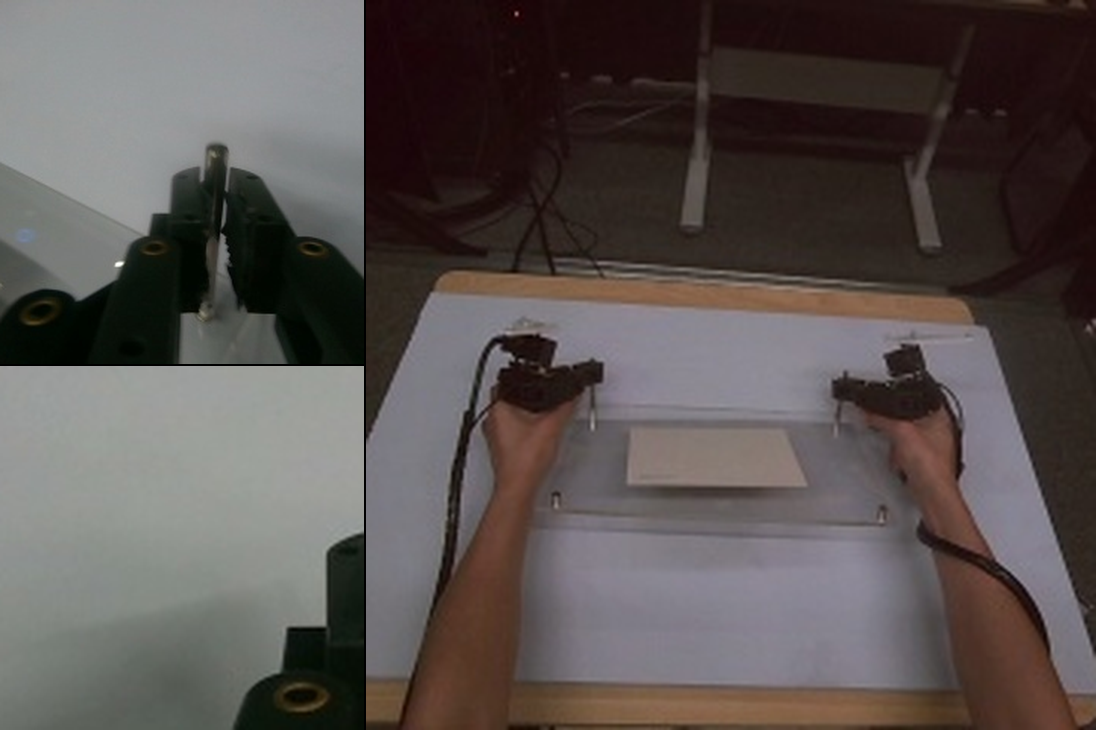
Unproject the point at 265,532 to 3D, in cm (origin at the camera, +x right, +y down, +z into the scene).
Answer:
(2.0, -0.4, 16.1)

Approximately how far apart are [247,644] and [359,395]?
0.095 meters

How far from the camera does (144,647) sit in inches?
5.48

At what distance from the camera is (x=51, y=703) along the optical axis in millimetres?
130

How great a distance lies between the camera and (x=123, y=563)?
151 millimetres

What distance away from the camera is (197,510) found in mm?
162

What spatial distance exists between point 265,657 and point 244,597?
15 millimetres

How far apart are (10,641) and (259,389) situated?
0.099 meters

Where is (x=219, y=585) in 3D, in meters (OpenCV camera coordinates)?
(0.009, 0.008, 0.151)

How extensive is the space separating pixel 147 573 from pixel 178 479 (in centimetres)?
2.8

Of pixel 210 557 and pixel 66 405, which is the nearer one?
pixel 210 557

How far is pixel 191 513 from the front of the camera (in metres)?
0.162

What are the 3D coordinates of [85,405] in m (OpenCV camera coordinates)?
(-0.023, -0.035, 0.178)

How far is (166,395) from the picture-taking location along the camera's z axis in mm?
184

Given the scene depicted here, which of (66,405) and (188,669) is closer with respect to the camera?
(188,669)

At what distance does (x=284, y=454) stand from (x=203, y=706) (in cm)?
7.5

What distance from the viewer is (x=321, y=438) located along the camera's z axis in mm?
184

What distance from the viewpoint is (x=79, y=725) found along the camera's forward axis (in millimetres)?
128

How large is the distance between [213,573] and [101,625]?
0.089 ft

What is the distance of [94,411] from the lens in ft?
0.580
